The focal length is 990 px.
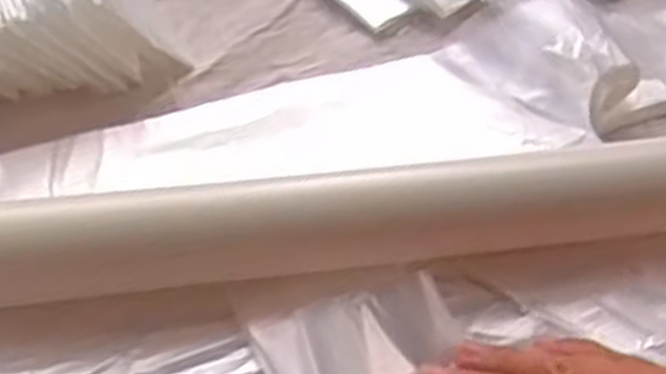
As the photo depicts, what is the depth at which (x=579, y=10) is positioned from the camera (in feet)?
1.526

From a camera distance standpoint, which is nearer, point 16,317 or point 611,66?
point 16,317

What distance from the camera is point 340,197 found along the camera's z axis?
0.409 metres

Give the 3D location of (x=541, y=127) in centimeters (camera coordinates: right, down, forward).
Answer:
(9.6, -2.8, 45.1)

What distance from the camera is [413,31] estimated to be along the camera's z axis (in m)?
0.502

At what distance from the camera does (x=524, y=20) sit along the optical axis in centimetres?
46.6

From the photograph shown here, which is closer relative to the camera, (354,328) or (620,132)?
(354,328)

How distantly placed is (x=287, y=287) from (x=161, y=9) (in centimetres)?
18.8

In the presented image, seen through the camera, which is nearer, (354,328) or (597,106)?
(354,328)

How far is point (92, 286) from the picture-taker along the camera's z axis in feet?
1.304

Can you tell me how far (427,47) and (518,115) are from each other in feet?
0.214

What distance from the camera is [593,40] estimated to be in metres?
0.452

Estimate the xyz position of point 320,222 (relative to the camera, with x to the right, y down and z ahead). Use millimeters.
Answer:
(-5, 15, 407)

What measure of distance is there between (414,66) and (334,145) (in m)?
0.065

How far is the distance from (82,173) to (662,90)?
0.265 meters

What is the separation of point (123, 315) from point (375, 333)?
0.321 feet

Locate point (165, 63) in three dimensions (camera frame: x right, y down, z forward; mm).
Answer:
(-78, -58, 481)

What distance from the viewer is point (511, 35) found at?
46.7cm

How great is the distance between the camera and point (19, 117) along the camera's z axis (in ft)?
1.539

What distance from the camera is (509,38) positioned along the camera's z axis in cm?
46.7

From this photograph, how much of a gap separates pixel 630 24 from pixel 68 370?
0.997 ft
